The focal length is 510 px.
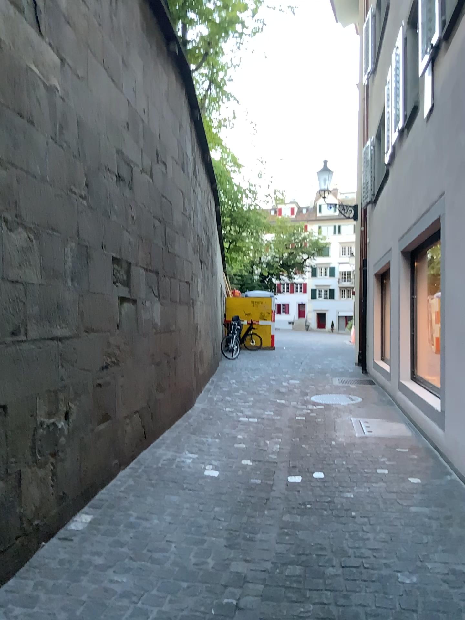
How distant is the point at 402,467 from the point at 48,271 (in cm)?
298

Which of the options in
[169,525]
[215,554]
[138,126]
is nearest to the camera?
[215,554]

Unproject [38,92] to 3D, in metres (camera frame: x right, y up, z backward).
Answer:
(-1.06, 1.17, -2.84)

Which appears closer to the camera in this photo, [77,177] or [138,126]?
[77,177]

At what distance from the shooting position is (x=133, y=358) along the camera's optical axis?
14.4 feet

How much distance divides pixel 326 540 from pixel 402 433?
240 centimetres

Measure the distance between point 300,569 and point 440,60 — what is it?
4148 millimetres

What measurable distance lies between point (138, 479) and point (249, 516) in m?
0.97

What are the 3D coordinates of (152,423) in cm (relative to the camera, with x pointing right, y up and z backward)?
(-76, -117, -498)

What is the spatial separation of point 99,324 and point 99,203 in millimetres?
868

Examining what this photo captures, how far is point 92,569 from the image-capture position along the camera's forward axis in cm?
252

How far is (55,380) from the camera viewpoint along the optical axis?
9.53 ft

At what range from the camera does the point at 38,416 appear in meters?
2.70

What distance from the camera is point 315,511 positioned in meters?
3.24

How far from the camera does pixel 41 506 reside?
269 cm

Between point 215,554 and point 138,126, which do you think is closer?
point 215,554

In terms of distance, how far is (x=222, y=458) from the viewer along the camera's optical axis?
4.36 m

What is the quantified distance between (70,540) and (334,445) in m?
2.59

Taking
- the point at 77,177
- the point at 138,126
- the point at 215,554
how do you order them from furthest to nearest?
the point at 138,126 → the point at 77,177 → the point at 215,554

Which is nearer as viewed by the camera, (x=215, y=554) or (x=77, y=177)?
(x=215, y=554)

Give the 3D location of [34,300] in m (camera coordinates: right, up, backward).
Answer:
(-1.04, 0.02, -2.71)

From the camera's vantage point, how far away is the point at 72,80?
11.0 feet

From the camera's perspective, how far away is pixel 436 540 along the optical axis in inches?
110
